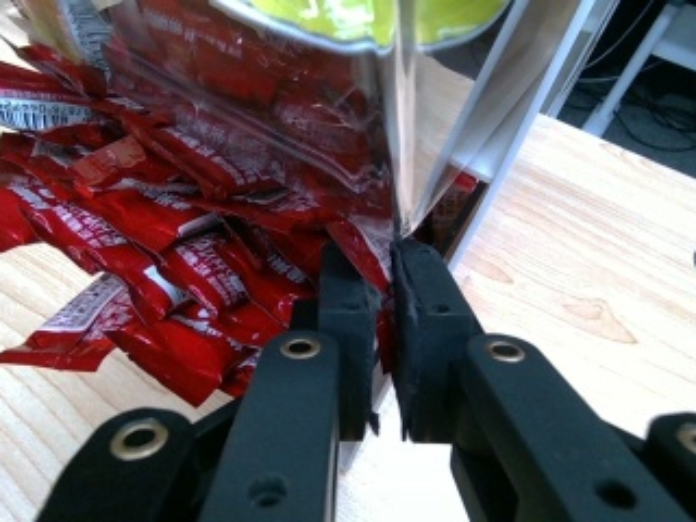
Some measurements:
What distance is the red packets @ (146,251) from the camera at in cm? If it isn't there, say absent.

Roughly 11.9 cm.

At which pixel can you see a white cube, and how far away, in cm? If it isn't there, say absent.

absent

